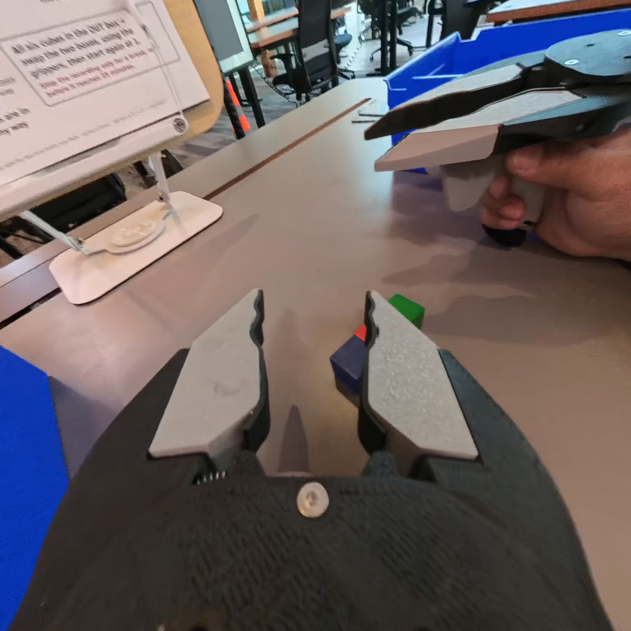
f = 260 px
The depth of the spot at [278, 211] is 36.6cm.
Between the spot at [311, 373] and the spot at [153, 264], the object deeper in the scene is the spot at [153, 264].
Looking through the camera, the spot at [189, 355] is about 8.8cm away.
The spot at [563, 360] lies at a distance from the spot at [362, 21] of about 671.2cm.
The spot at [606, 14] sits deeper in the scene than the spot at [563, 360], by 12.3cm.
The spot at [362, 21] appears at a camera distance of 453.3cm.
